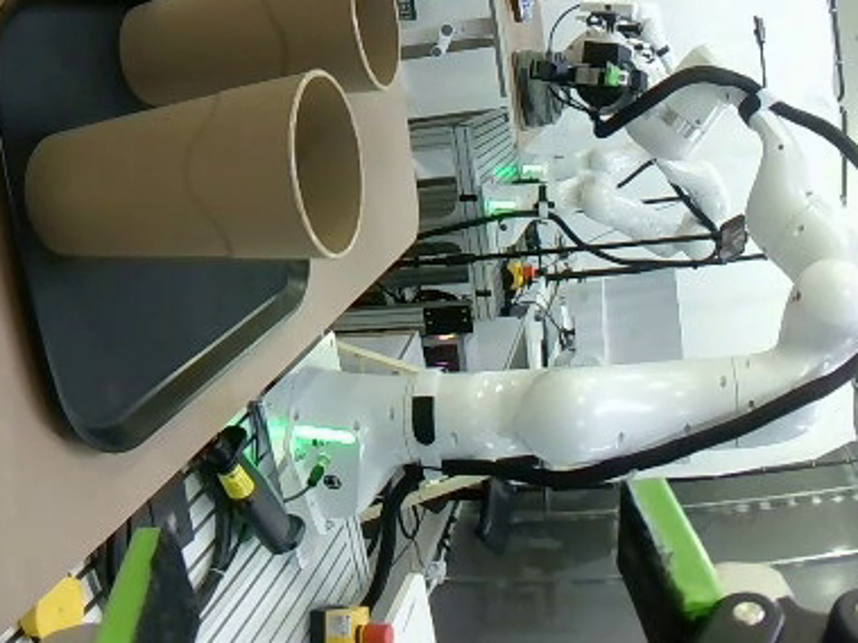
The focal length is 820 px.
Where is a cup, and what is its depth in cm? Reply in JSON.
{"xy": [238, 173], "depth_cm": 33.8}
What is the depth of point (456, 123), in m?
2.48
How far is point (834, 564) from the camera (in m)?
3.54
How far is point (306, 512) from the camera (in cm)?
95.6
